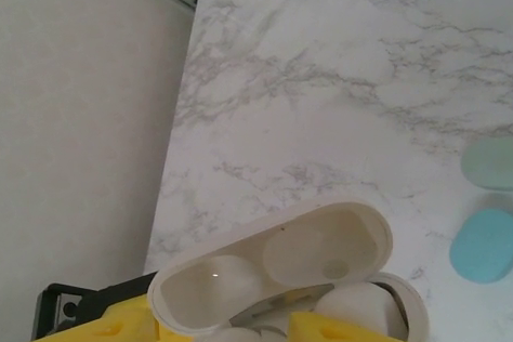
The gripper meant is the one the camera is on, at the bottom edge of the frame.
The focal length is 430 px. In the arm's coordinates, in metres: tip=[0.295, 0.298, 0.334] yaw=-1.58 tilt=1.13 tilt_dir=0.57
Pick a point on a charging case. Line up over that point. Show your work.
Charging case: pixel (264, 271)
Spot straight below the gripper: (256, 330)
Gap right in the picture ~ 0.006 m
Gap up in the picture ~ 0.013 m
Picture right, in the arm's axes = (cos(yaw), sin(yaw)) = (cos(-1.58), sin(-1.58)) = (-0.009, -1.000)
Picture up, in the arm's axes = (-sin(yaw), cos(yaw)) = (1.000, -0.009)
Move = gap right * picture right + gap up * picture up = 0.006 * (-0.009, -1.000) + 0.013 * (1.000, -0.009) = (0.013, -0.006) m
Target = tip + move = (0.295, 0.298) + (0.013, -0.006) = (0.308, 0.292) m
Length of the move = sqrt(0.013**2 + (-0.006)**2) = 0.014 m
Lined up to begin with (within 0.02 m)? 0.014 < 0.02, so yes
